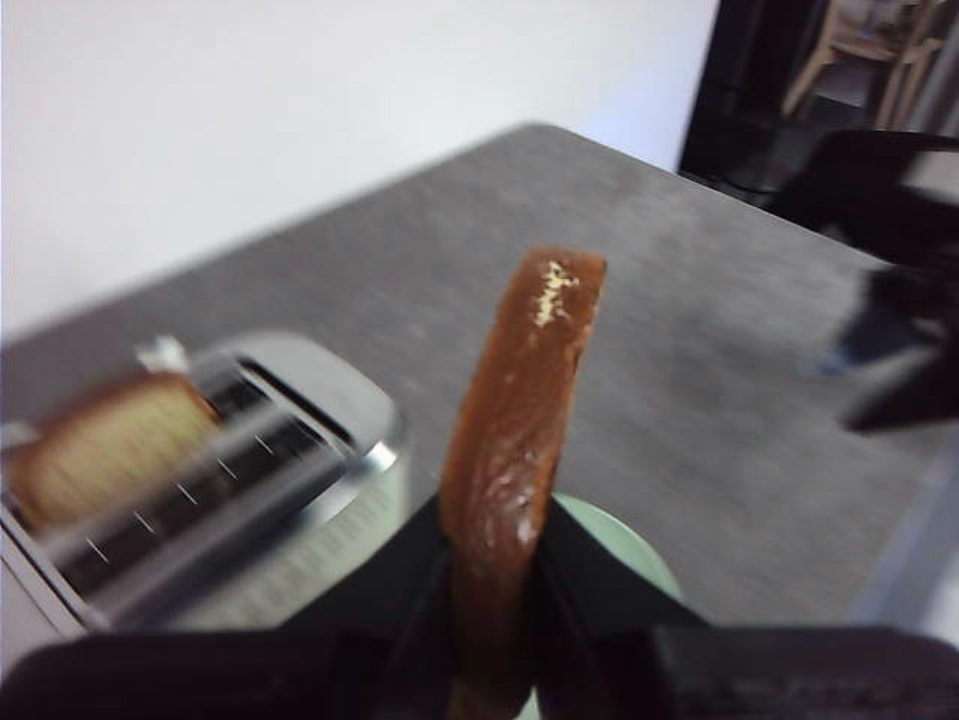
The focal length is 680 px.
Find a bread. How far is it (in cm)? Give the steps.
Location: (525, 398)
Endpoints: (443, 472), (550, 491)
Apparent size = √((550 - 443)² + (491 - 472)²) = 109 px
Actual size ≈ 1.6 cm
Depth = focal length × actual size / apparent size = 680 × 1.6 / 109 = 10.0 cm
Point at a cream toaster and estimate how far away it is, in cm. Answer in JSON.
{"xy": [292, 450], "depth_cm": 39.3}
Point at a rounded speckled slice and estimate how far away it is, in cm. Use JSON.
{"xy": [105, 450], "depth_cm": 35.9}
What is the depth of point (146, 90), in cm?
68.0
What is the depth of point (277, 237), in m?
0.879
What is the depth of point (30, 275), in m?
0.689
